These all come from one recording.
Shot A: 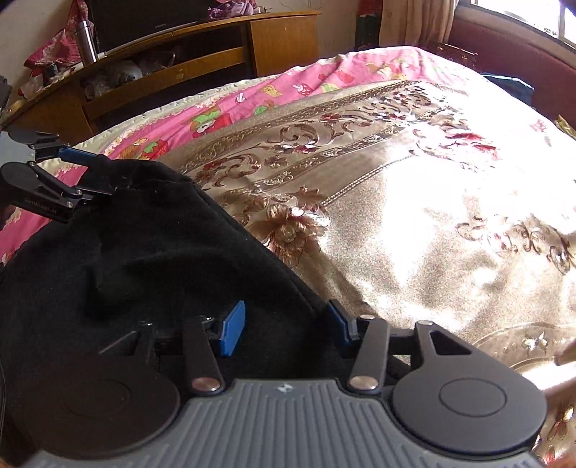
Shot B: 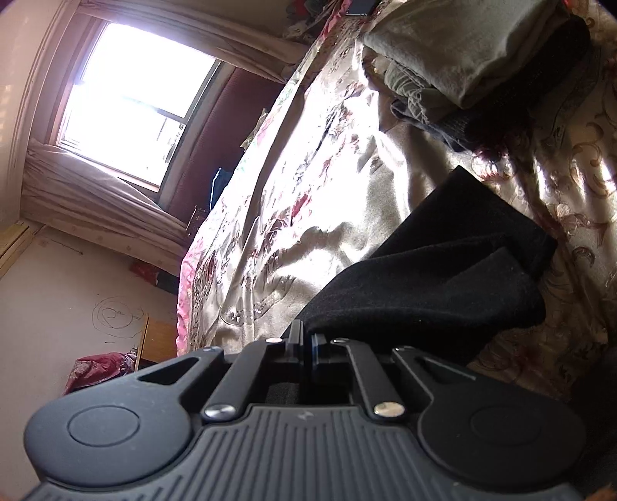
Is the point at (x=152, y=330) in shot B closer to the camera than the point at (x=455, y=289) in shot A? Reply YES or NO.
NO

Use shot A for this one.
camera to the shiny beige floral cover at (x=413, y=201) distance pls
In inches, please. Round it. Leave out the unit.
8

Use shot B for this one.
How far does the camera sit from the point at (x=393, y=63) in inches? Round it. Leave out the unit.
10

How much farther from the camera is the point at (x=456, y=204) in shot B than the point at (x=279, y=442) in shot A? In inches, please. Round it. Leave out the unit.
7

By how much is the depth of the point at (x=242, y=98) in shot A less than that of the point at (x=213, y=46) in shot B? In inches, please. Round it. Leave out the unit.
47

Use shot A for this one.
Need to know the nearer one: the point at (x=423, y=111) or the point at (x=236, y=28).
point at (x=423, y=111)

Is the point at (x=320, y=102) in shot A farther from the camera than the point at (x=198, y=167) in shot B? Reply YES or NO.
NO

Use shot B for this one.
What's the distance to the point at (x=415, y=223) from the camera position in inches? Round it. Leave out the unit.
9

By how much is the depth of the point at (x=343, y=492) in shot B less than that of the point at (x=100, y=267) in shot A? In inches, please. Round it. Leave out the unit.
5

